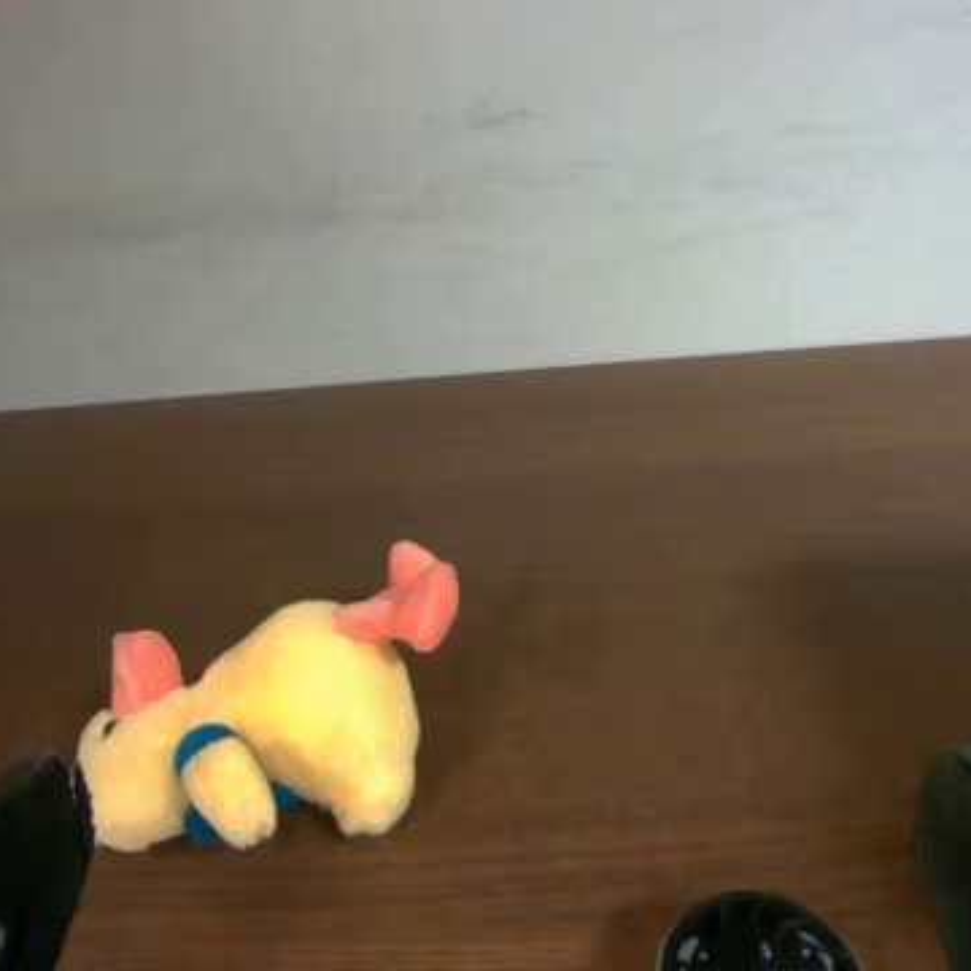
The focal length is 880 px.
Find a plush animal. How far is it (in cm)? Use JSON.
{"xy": [292, 729], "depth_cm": 28.3}
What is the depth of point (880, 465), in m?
0.467
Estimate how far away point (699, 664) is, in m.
0.350
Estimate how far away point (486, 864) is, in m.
0.281
